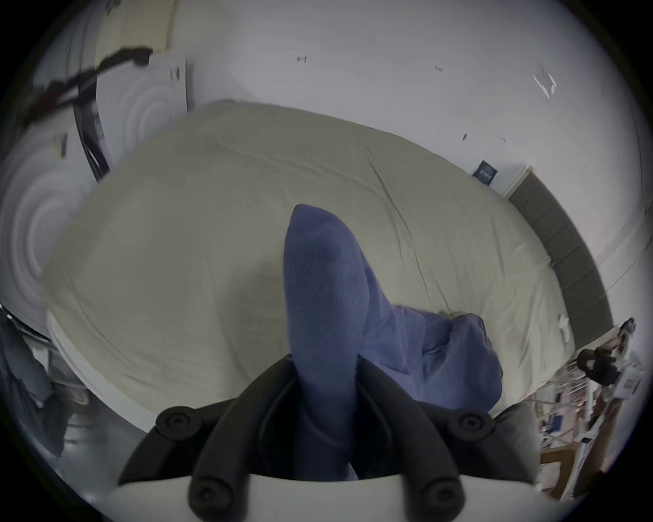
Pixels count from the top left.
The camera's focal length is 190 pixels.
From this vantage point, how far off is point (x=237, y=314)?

23.7 centimeters

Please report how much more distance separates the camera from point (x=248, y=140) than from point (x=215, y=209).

16.3 centimeters

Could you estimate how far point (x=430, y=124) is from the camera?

78.7 centimeters

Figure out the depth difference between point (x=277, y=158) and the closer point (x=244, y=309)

19.9 centimeters

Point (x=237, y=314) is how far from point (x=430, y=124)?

120.4 centimeters

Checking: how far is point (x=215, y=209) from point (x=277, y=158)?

22.1 centimeters

